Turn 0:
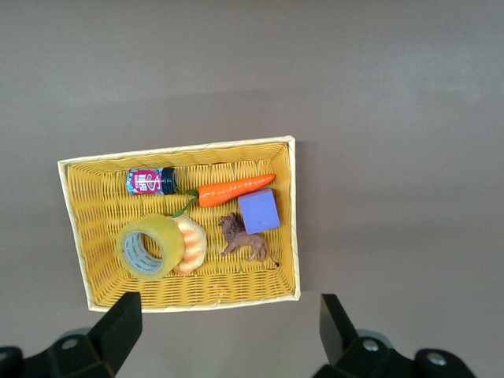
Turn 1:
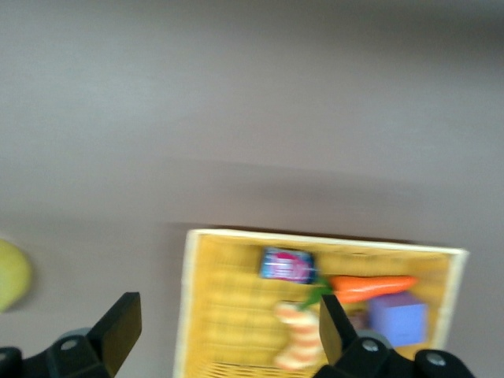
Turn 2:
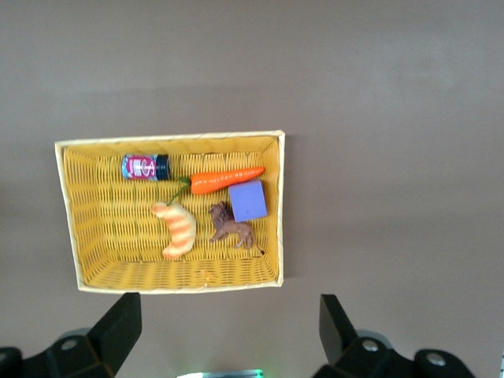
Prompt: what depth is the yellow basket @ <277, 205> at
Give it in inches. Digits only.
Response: 21

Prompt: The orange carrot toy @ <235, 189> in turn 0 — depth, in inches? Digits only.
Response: 21

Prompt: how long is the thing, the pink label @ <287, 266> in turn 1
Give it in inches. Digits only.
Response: 3

